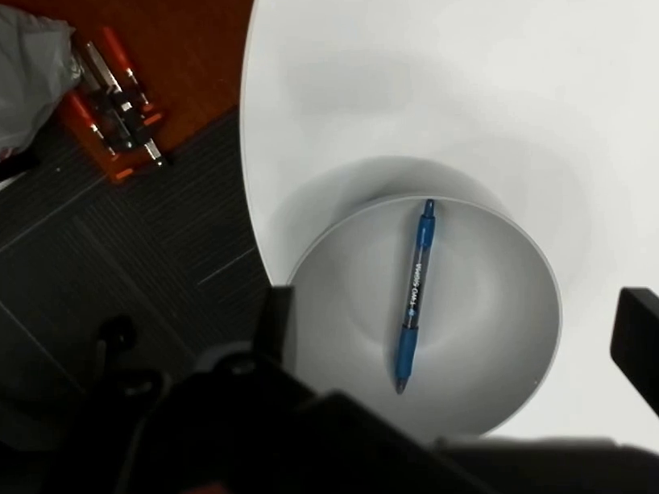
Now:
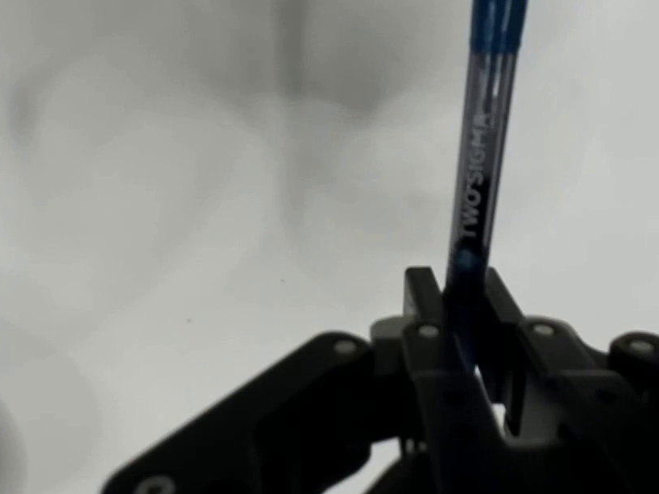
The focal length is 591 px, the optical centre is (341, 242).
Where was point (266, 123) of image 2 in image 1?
out of view
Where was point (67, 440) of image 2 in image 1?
[566, 254]
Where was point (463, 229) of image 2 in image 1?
moved
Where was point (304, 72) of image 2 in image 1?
out of view
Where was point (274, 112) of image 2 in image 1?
out of view
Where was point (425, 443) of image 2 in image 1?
on the gripper
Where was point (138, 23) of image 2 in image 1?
out of view
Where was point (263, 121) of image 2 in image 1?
out of view
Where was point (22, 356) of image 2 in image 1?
[536, 173]
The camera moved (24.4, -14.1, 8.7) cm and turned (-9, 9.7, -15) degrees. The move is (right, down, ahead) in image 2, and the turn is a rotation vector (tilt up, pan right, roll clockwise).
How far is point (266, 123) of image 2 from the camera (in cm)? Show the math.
Same point in image 1: out of view, so can't triangulate
Depth ≈ 25.6 cm
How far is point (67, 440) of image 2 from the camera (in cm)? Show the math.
Same point in image 1: (566, 254)
Lens distortion: small
With the camera's turn undone = (566, 254) rotated by (9, -9.7, 15) degrees = (460, 206)
Disparity in x = 460 − 67 = 393 px
Pixels from centre = 460 − 341 = 119 px
Depth = (focal length × move right − pixels from centre × move ahead) / disparity = (591 × 24.4 − 119 × 8.7) / 393 = (14420.4 − 1035.3) / 393 = 13385.1 / 393 = 34.1 cm
